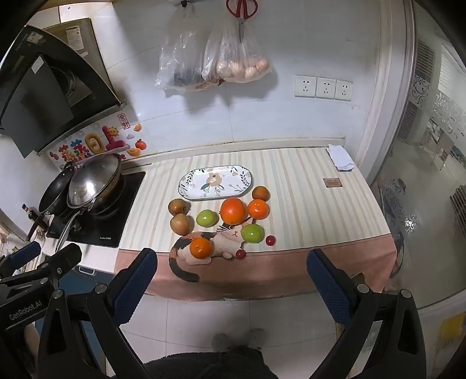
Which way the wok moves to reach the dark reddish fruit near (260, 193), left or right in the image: right.
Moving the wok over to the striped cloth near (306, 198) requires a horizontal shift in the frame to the right.
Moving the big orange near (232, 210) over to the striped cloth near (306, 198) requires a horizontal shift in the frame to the right.
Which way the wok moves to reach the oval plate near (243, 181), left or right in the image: right.
